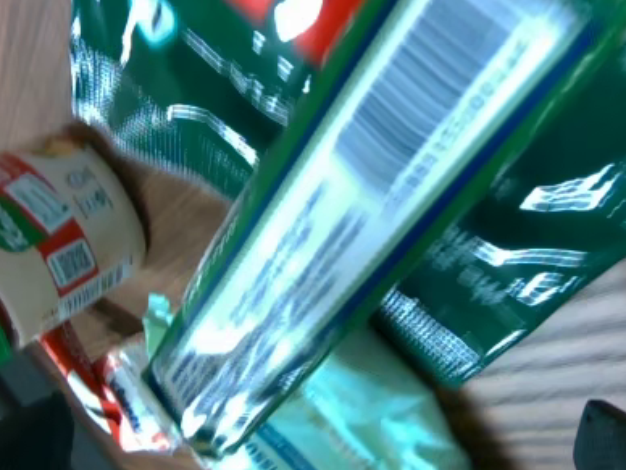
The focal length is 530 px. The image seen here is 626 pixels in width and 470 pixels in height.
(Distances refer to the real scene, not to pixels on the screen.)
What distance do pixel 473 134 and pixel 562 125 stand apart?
3.1 centimetres

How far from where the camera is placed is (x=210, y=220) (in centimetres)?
18.2

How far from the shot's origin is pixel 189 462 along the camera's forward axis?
333 mm

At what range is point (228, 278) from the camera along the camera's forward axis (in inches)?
3.59

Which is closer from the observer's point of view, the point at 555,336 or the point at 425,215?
the point at 425,215

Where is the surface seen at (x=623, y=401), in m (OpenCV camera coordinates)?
(0.070, 0.038, 0.116)

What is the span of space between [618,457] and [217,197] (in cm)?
13.1

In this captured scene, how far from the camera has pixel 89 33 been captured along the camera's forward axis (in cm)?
13.5

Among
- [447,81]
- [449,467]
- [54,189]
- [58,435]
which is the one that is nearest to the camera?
[447,81]

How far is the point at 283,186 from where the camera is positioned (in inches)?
3.08

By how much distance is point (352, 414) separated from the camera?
0.454 ft

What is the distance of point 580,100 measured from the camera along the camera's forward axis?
0.265 feet

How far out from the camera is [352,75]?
0.067 meters

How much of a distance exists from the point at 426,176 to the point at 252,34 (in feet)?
0.198

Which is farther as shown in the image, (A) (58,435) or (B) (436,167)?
(A) (58,435)

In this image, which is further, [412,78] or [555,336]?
[555,336]

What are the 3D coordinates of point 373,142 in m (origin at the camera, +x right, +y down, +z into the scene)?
(0.008, -0.012, 0.069)

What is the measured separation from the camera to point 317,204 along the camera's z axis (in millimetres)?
76

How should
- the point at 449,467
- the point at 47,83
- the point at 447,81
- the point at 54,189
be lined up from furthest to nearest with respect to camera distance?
1. the point at 47,83
2. the point at 54,189
3. the point at 449,467
4. the point at 447,81

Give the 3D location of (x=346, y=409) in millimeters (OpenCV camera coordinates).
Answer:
(9, 46, 138)

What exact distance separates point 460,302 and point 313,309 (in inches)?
1.76

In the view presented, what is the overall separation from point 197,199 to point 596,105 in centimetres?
13.1

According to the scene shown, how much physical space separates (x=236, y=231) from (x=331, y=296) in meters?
0.019
